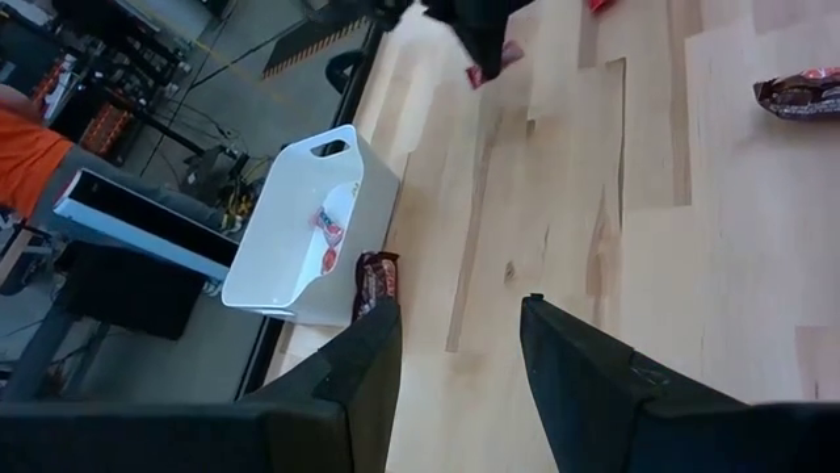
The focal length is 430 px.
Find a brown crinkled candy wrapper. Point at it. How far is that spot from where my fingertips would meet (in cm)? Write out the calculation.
Where the fingertips would meet: at (463, 315), depth: about 11.0 cm
Brown crinkled candy wrapper: at (801, 97), depth: about 24.8 cm
Forward = object depth - fingertip depth = 24.8 - 11.0 = 13.8 cm
Right of the fingertips: about 21.3 cm
Down from the fingertips: about -10.3 cm
Straight-line distance = sqrt(forward^2 + right^2 + down^2) = sqrt(13.8^2 + 21.3^2 + (-10.3)^2) = 27.4 cm
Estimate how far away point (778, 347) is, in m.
0.221
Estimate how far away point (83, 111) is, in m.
2.654
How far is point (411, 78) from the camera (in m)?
0.557
